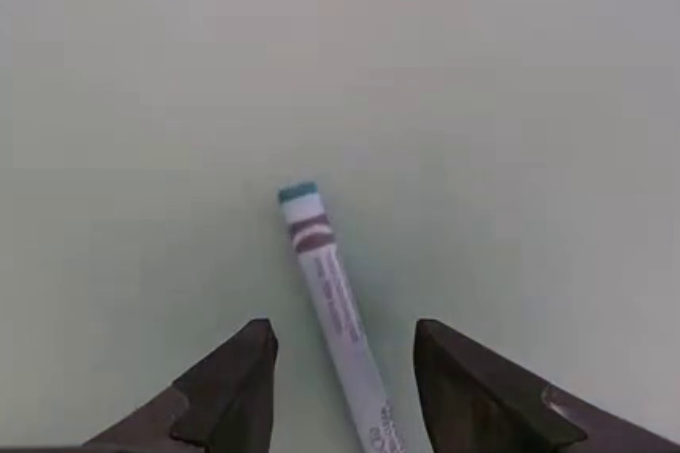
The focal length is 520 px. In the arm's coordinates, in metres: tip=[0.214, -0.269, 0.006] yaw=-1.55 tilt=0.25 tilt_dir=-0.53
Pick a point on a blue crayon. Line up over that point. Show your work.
Blue crayon: at (343, 326)
Where the gripper would land: (344, 345)
Offset right in the image ≈ 0.000 m
Offset up in the image ≈ 0.005 m
Image right, in the arm's axes = (cos(yaw), sin(yaw)) = (cos(-1.55), sin(-1.55)) = (0.021, -1.000)
Image up, in the arm's axes = (-sin(yaw), cos(yaw)) = (1.000, 0.021)
Move = offset right * image right + offset up * image up = 0.000 * (0.021, -1.000) + 0.005 * (1.000, 0.021) = (0.005, 0.000) m
Target = tip + move = (0.214, -0.269) + (0.005, 0.000) = (0.219, -0.269) m
Distance to move = sqrt(0.005^2 + 0.000^2) = 0.005 m
Already lined up (within 0.02 m)? 0.005 < 0.02, so yes
